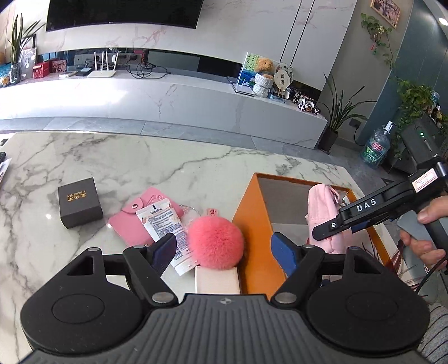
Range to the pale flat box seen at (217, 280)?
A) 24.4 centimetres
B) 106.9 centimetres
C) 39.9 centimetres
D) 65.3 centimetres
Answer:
A) 24.4 centimetres
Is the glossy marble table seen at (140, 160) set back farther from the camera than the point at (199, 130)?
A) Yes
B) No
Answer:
B) No
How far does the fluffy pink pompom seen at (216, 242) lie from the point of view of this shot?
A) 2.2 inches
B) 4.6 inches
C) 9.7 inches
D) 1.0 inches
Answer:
C) 9.7 inches
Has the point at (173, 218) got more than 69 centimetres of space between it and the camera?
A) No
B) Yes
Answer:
A) No
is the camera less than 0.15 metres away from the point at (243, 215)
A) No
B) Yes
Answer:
A) No
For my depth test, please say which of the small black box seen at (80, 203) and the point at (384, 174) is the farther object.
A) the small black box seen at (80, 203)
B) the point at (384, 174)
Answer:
B) the point at (384, 174)
